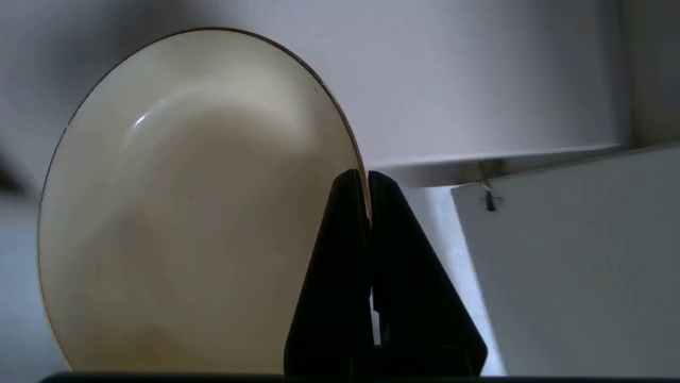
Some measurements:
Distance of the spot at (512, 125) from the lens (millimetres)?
Approximately 259 millimetres.
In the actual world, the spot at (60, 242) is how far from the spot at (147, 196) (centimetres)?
Best guess: 4.4 centimetres.
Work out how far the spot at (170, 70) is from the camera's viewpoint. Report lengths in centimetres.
About 16.1 centimetres.
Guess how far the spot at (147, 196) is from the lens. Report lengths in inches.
Depth: 7.1 inches.
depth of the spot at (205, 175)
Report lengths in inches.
6.9 inches from the camera.
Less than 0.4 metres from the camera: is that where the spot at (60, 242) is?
Yes.
